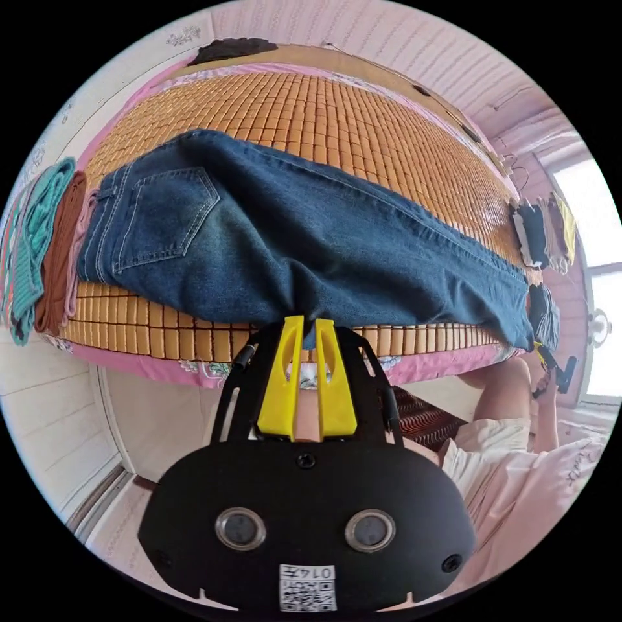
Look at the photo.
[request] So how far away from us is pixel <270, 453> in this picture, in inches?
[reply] Maybe 2in.
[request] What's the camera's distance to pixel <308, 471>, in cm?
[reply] The depth is 4cm.
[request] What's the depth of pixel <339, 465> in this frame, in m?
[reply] It's 0.04m away.
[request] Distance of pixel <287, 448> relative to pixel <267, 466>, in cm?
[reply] About 1cm apart.
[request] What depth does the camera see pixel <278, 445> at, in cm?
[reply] I'd estimate 5cm.
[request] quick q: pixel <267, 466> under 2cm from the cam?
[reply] no
